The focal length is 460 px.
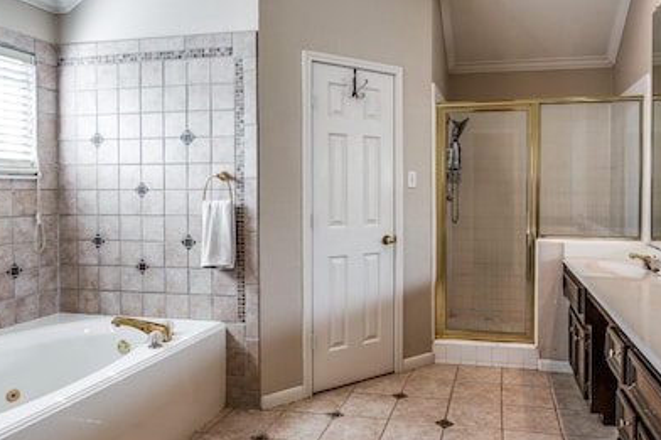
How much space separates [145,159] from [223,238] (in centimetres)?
71

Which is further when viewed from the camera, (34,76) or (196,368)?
(34,76)

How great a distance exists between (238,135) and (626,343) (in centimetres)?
213

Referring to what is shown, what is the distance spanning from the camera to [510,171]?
3.18 meters

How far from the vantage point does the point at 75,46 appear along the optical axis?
10.1 ft

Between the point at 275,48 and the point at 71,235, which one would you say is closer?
the point at 275,48

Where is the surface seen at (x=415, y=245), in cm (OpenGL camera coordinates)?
(60, -17, -307)

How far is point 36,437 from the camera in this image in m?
1.79

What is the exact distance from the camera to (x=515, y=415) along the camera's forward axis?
2.41 m

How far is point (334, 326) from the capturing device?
288 cm

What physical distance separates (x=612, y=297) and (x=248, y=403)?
79.5 inches

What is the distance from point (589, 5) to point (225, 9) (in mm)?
2674

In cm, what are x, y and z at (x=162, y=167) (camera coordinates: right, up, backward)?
(-93, 30, -286)

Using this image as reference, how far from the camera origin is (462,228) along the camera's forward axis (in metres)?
3.29

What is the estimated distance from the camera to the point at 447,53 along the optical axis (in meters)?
3.87

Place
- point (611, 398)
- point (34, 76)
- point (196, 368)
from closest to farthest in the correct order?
point (611, 398), point (196, 368), point (34, 76)

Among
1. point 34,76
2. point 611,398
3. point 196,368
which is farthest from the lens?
point 34,76

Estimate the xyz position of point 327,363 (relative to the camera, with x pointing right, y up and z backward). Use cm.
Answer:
(1, -87, -288)

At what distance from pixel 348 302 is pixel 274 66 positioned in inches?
57.5

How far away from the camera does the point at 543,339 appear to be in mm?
2957

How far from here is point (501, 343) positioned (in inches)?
122

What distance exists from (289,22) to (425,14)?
0.94 meters
